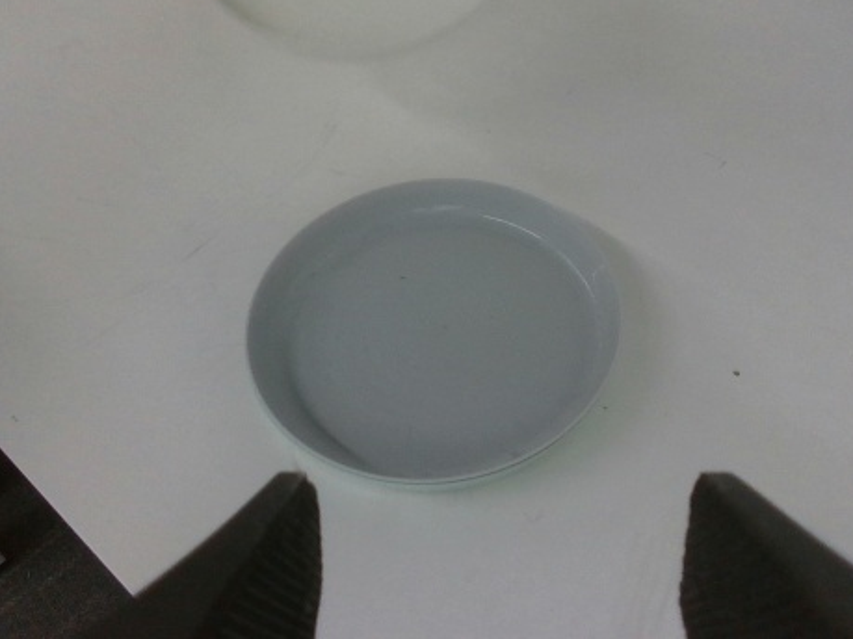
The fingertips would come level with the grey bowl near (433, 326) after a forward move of 29.7 cm.
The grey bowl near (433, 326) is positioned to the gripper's left.
